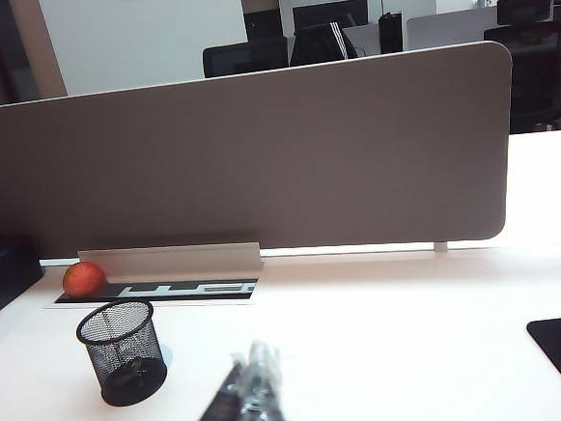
How long is the black basket located at x=124, y=353, measured along its longest visible side? 12.7 cm.
Please report the distance between the lens and the black basket located at x=124, y=353. 52.4 cm.
